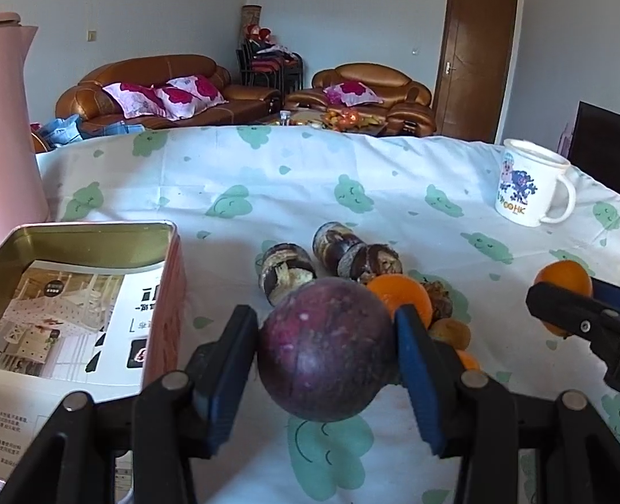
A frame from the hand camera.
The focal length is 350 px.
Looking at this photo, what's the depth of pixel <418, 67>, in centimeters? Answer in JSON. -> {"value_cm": 367.3}
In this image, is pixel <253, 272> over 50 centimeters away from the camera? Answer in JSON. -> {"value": false}
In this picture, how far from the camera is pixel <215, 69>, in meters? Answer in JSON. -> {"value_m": 3.287}
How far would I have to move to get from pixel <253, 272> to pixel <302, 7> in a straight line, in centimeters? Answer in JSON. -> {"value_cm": 456.9}
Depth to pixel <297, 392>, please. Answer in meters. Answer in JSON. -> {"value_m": 0.100}
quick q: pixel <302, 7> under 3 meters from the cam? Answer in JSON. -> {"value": false}
